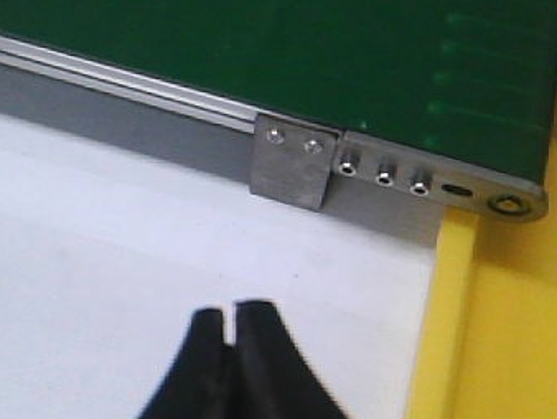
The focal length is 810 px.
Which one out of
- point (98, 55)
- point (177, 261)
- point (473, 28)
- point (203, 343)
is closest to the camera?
point (203, 343)

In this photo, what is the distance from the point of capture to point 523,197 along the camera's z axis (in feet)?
1.017

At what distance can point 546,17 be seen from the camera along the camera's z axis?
340 mm

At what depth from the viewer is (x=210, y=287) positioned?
1.167 ft

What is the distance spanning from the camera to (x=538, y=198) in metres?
0.309

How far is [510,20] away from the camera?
0.339m

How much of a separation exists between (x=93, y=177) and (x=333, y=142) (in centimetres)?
12.2

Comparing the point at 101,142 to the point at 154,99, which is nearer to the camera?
the point at 154,99

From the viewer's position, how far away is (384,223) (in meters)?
0.374

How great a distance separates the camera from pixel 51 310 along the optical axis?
346 millimetres

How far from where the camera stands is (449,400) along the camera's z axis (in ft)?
1.043

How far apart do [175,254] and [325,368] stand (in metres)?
0.081

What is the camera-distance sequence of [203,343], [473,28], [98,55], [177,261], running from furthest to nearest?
[177,261] > [473,28] > [98,55] > [203,343]

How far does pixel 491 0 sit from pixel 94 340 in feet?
0.719

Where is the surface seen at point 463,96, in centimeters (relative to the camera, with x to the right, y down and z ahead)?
(7.3, -4.4, 32.2)

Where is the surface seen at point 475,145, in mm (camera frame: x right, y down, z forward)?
(74, -24, 312)

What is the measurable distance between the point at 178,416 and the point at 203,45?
25.3cm

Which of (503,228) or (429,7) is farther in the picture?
(503,228)

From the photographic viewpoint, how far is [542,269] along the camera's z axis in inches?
14.52

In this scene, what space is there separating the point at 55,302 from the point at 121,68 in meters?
0.106

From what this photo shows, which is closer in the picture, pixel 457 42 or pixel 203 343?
pixel 203 343

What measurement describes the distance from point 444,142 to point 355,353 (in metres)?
0.098

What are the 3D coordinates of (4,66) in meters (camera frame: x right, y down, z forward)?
(-0.116, -0.060, 0.336)
